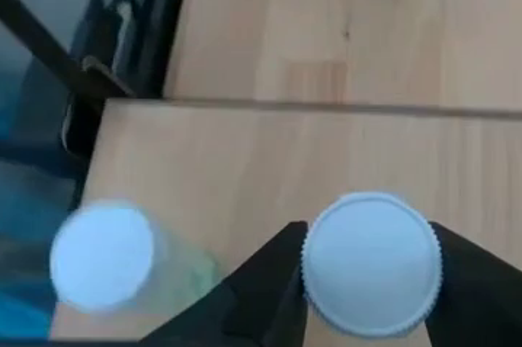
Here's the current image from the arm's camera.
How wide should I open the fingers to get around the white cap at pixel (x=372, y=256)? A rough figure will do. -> 1 in
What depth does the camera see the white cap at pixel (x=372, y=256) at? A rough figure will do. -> 4 in
